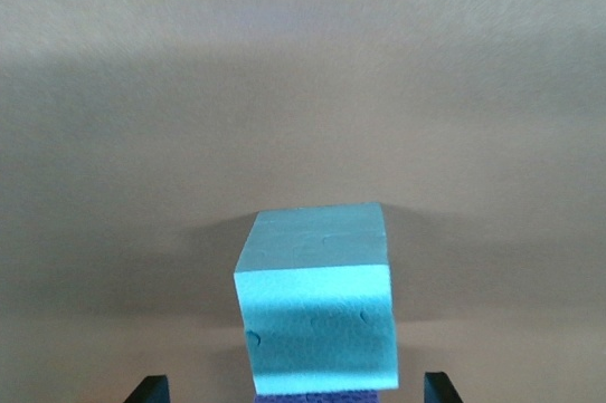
The light blue block located at 313,278 has a width of 0.055 metres.
Based on the photo, the length of the light blue block located at 313,278 is estimated at 0.081 metres.
The depth of the light blue block located at 313,278 is 0.153 metres.
